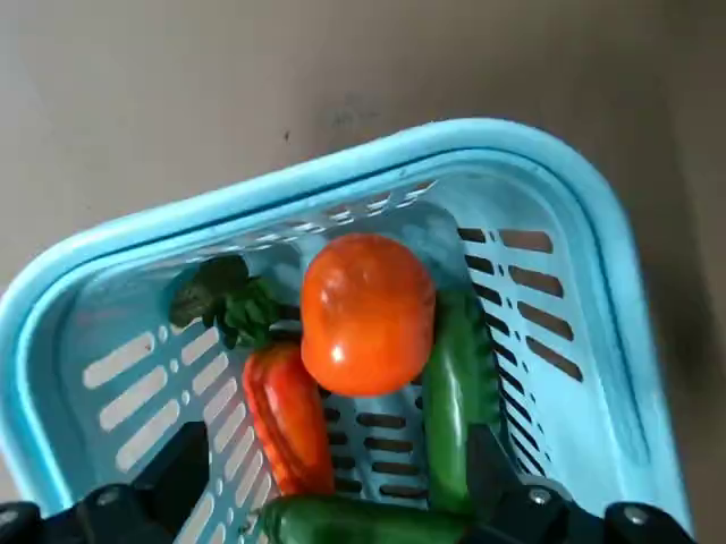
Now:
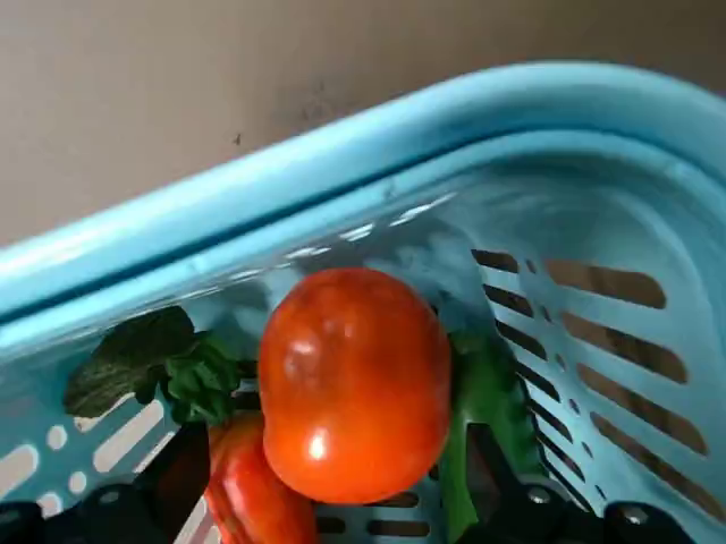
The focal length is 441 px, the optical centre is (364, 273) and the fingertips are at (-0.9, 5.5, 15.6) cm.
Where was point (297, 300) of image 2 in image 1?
[331, 252]
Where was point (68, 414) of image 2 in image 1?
[168, 320]
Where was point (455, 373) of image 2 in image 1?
[438, 314]
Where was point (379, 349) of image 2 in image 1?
[385, 288]
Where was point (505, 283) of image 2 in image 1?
[477, 252]
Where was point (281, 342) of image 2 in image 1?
[319, 279]
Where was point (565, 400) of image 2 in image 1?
[512, 333]
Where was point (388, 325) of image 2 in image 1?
[393, 273]
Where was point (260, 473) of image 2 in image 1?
[290, 382]
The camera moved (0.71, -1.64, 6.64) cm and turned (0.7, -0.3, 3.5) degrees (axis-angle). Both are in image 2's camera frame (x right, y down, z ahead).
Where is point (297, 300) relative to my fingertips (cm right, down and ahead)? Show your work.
Match in image 1: (331, 252)
Lens distortion: small
Without the rotation = (331, 252) rotated by (-0.7, 0.3, -3.5) degrees = (332, 259)
Parallax in y = 259 - 300 = -41 px
Pixels from centre = 259 - 273 = -14 px
Depth = (focal length * move down - pixels from centre * move ahead) / parallax = (441 * (-1.64) - (-14) * 6.64) / (-41) = (-723.24 - (-92.96)) / (-41) = -630.28 / (-41) = 15.4 cm
Right of the camera = (x - centre x) * depth / focal length = (297 - 364) * 15.4 / 441 = -2.3 cm
Down from the camera = (y - centre y) * depth / focal length = (300 - 273) * 15.4 / 441 = 0.9 cm
Offset = (right, down, depth) - fingertips = (-2.3, 0.9, 15.4) - (-0.9, 5.5, 15.6) = (-1.4, -4.6, -0.2) cm
Would the fingertips close on that exact spot? no
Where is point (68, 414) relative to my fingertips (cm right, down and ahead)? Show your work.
Match in image 1: (168, 320)
Lens distortion: small
Without the rotation = (168, 320) rotated by (-0.7, 0.3, -3.5) degrees = (174, 337)
Parallax in x = 174 - 68 = 106 px
Pixels from centre = 174 - 364 = -190 px
Depth = (focal length * move right - pixels from centre * move ahead) / parallax = (441 * 0.71 - (-190) * 6.64) / 106 = (313.11 - (-1261.6)) / 106 = 1574.71 / 106 = 14.9 cm
Right of the camera ≈ -10.2 cm
Down from the camera ≈ 4.8 cm
Offset = (right, down, depth) - fingertips = (-10.2, 4.8, 14.9) - (-0.9, 5.5, 15.6) = (-9.3, -0.7, -0.7) cm
Would the fingertips close on that exact spot? no
